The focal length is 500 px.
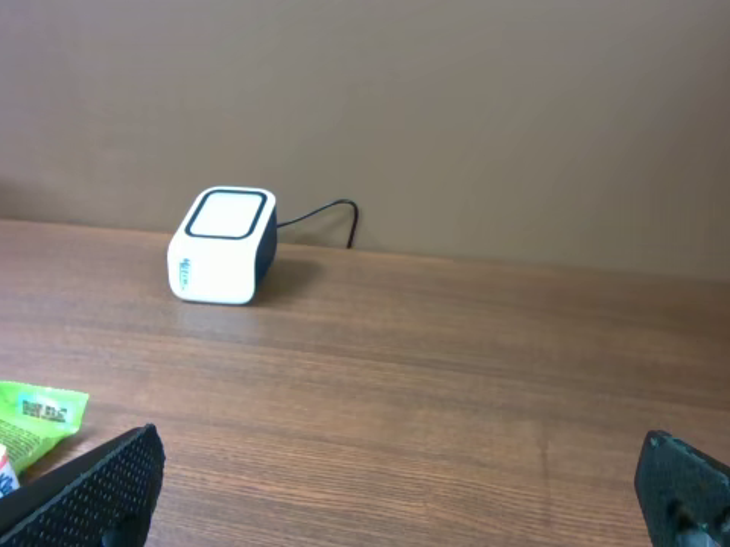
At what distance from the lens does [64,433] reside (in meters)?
0.337

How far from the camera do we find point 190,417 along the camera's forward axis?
0.366m

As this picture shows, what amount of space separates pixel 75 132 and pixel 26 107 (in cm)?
6.6

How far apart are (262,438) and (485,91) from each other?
0.417 meters

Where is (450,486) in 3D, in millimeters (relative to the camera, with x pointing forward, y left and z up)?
(307, -55, -135)

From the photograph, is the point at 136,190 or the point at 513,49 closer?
the point at 513,49

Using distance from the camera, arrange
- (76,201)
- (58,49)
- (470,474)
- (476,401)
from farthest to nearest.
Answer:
(76,201), (58,49), (476,401), (470,474)

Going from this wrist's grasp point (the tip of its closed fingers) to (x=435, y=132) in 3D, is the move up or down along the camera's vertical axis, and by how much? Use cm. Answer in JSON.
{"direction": "up", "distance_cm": 19.6}

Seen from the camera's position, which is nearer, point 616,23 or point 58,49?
point 616,23

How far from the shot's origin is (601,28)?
1.581ft

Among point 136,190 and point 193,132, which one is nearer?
point 193,132

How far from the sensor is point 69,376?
16.08 inches

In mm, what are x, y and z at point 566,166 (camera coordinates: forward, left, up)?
(550, -232, 123)

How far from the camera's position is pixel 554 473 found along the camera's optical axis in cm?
31.5

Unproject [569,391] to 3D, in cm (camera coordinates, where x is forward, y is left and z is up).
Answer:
(38.9, -16.7, -9.6)

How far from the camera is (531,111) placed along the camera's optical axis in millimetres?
531

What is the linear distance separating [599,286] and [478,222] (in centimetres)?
16.1

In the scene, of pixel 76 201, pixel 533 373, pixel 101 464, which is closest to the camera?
pixel 101 464

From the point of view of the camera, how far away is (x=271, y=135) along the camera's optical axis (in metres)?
0.604

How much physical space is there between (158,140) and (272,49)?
193 mm

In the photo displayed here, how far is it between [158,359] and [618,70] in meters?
0.528

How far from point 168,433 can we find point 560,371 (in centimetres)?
31.1

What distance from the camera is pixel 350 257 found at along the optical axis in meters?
0.617

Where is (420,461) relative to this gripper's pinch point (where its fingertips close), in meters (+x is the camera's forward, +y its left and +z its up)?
(0.232, -0.031, -0.091)

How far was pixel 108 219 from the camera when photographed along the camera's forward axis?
2.313 feet

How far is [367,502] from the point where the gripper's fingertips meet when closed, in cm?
22.8

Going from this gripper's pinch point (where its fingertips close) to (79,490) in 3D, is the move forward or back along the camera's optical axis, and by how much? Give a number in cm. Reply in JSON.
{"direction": "back", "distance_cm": 2.1}
